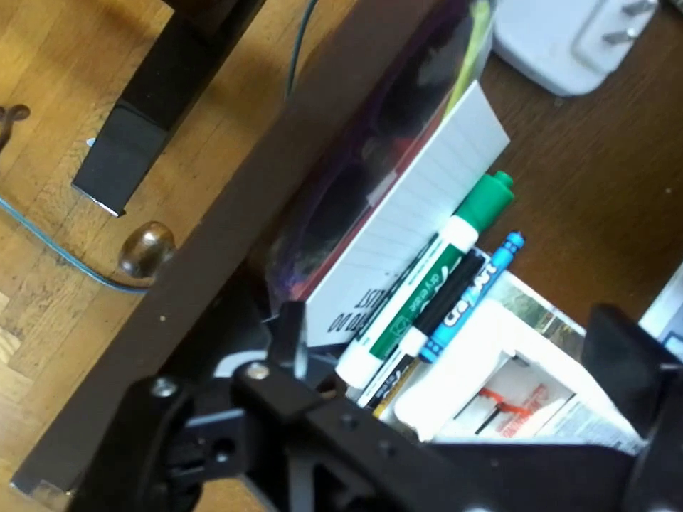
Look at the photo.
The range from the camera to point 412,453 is 83 mm.
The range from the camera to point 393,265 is 235 mm.
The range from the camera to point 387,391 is 252 mm.
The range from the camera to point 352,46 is 166 mm.
